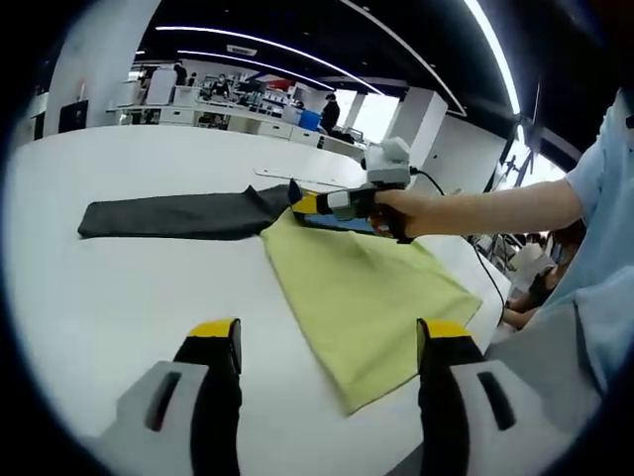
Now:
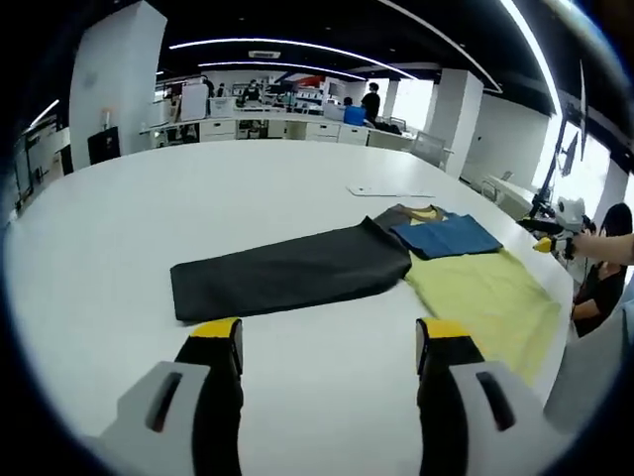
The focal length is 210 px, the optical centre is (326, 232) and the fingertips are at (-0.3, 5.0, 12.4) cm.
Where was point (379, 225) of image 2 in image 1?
[259, 194]
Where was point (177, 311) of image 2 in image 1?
[81, 229]
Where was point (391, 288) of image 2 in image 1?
[244, 238]
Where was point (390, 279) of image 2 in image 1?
[245, 231]
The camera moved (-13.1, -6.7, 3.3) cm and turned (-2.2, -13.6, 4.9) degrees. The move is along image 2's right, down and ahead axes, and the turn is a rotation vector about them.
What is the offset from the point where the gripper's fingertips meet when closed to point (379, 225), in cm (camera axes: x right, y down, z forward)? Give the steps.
Match in image 1: (259, 194)
Lens distortion: small
Without the rotation = (259, 194) rotated by (2.2, 13.6, -4.9) degrees = (307, 191)
Parallax in x = 307 − 379 = -72 px
Pixels from centre = 307 − 326 = -19 px
Depth = (focal length × move right − pixels from centre × move ahead) / parallax = (210 × (-13.1) − (-19) × 3.3) / (-72) = (-2751 − (-62.7)) / (-72) = -2688.3 / (-72) = 37.3 cm
Right of the camera ≈ 9.7 cm
Down from the camera ≈ -1.3 cm
From the fingertips = (right, down, depth) − fingertips = (9.7, -1.3, 37.3) − (-0.3, 5.0, 12.4) = (10.0, -6.3, 24.9) cm
Between the fingers? no
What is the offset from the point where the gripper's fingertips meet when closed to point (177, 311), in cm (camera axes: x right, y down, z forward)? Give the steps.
Match in image 1: (81, 229)
Lens distortion: too large to triangulate
Estimated depth ≈ 16.6 cm
Right of the camera ≈ -15.7 cm
Down from the camera ≈ 8.2 cm
From the fingertips = (right, down, depth) − fingertips = (-15.7, 8.2, 16.6) − (-0.3, 5.0, 12.4) = (-15.4, 3.2, 4.2) cm
Between the fingers? no
